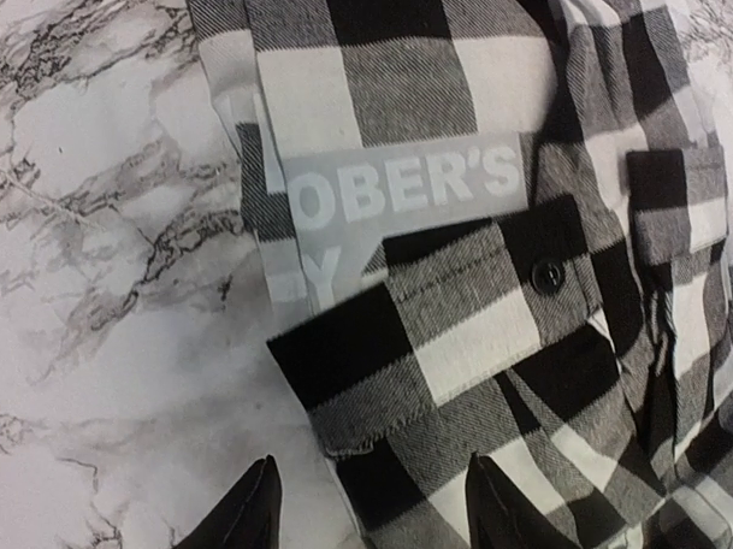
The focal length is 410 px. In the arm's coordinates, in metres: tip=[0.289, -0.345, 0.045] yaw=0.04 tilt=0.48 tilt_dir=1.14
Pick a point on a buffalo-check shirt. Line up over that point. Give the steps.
Buffalo-check shirt: pixel (559, 338)
Going straight down, the gripper lands at: (357, 444)
Gap right in the picture ≈ 0.067 m
Gap up in the picture ≈ 0.028 m
Picture right, in the arm's axes = (cos(yaw), sin(yaw)) = (cos(0.04), sin(0.04)) = (0.999, 0.040)
Picture up, in the arm's axes = (-sin(yaw), cos(yaw)) = (-0.040, 0.999)
Move = gap right * picture right + gap up * picture up = 0.067 * (0.999, 0.040) + 0.028 * (-0.040, 0.999) = (0.066, 0.031) m
Goal = tip + move = (0.289, -0.345) + (0.066, 0.031) = (0.355, -0.314) m
Distance to move = sqrt(0.066^2 + 0.031^2) = 0.073 m
Lined up before the move (within 0.02 m)? 0.073 >= 0.02, so no
